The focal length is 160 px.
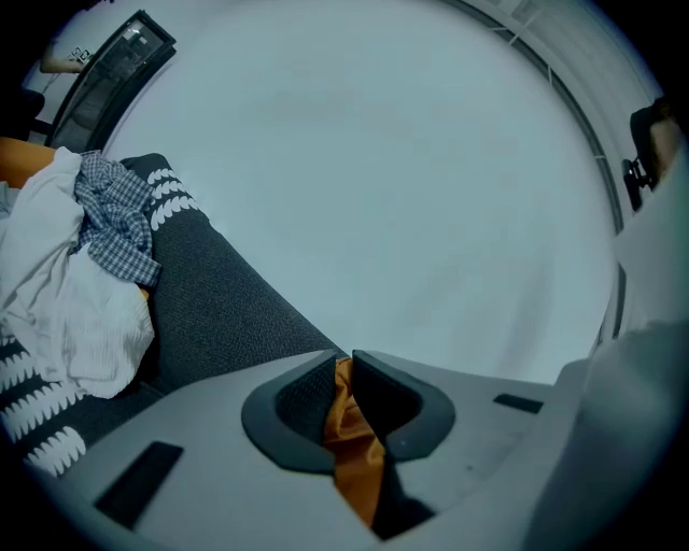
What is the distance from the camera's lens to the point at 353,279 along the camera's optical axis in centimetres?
29.5

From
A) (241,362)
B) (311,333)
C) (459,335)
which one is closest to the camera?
(241,362)

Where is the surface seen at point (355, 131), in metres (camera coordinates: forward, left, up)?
(0.267, -0.026, 0.286)

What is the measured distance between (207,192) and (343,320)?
405 mm

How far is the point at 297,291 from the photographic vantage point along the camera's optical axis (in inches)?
11.61

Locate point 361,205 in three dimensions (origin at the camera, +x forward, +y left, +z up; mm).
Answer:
(283, -34, 124)

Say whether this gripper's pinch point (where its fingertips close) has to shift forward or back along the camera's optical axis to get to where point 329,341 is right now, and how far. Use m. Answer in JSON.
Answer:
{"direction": "forward", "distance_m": 0.183}

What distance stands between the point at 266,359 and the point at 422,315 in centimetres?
29.5

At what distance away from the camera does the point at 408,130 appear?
0.265m

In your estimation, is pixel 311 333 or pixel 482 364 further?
pixel 482 364

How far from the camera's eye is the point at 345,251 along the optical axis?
29.0 centimetres

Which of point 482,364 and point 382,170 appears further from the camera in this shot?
point 482,364

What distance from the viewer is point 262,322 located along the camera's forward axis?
0.764 ft

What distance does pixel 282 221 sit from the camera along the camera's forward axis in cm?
28.4

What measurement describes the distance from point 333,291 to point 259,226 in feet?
0.612

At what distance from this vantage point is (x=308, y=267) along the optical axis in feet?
0.958

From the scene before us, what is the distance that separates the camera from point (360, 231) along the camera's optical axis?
287 millimetres

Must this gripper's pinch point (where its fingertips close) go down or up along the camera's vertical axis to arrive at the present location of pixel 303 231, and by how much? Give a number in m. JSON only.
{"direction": "up", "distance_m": 0.128}

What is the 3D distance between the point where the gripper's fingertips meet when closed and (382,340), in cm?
22.6

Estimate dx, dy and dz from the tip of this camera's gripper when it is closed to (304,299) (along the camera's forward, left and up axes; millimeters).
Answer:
(186, 80, 3)

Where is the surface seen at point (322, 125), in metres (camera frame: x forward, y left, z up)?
(0.265, 0.042, 0.304)

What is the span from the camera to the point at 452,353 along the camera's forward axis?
1.033 feet

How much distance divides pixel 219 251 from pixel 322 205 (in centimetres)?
20.1

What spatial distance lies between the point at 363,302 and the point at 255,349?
200 millimetres

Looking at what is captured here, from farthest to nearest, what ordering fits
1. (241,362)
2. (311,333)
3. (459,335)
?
(459,335) → (311,333) → (241,362)

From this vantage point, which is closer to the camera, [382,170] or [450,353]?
[382,170]

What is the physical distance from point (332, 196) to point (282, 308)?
219mm
